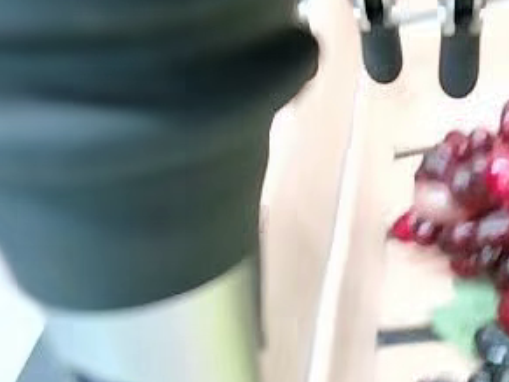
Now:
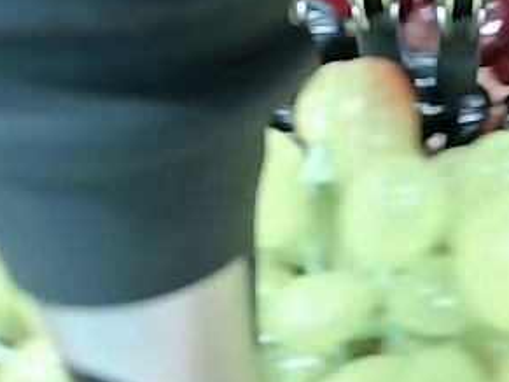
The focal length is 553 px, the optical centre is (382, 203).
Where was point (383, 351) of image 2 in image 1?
out of view
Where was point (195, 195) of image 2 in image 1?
on the gripper
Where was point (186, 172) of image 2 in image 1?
on the gripper
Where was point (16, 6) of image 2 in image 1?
on the gripper
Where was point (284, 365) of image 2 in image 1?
out of view
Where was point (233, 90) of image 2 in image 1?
on the gripper
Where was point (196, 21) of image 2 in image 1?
on the gripper
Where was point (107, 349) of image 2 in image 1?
on the gripper
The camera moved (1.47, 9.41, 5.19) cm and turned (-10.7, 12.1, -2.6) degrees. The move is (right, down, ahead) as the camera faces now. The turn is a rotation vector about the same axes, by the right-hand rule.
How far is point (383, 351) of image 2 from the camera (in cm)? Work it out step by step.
Match in image 1: out of view, so can't triangulate
Estimated depth ~ 13.1 cm
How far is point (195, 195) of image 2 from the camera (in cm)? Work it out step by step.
Match in image 1: it moves with the camera, so can't triangulate
Estimated depth ~ 5.8 cm
